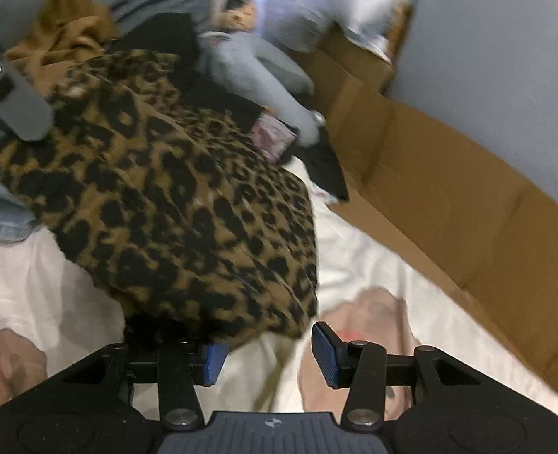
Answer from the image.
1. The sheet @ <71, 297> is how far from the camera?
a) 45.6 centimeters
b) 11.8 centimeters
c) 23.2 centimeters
c
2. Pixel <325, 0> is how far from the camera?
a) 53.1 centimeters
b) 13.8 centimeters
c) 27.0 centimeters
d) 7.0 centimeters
a
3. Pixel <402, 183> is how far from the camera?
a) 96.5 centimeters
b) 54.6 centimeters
b
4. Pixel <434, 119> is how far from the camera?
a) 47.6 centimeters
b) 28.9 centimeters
a
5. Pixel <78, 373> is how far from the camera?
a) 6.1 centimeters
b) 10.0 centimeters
a
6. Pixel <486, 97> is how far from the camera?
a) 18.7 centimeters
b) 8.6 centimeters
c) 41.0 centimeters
c
